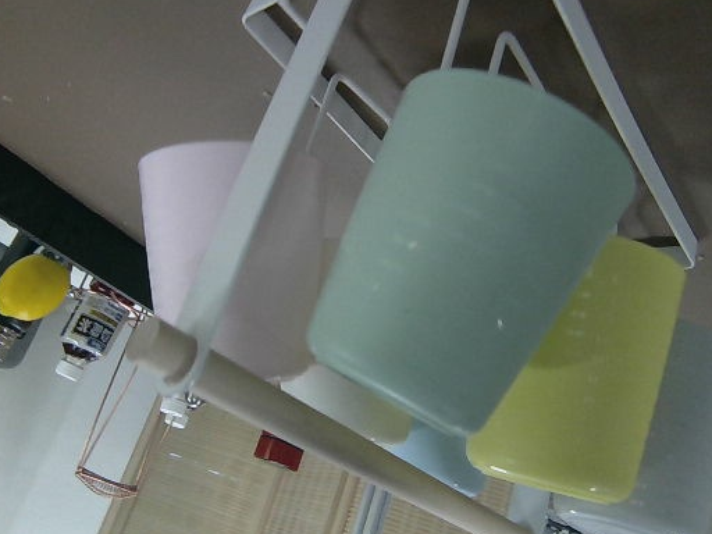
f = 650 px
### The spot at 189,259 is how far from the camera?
22.8cm.

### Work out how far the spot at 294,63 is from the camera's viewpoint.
22.6cm.

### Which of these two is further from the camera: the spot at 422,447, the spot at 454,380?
The spot at 422,447.

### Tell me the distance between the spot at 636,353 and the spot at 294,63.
15.2cm.

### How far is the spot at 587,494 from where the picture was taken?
20.9cm.

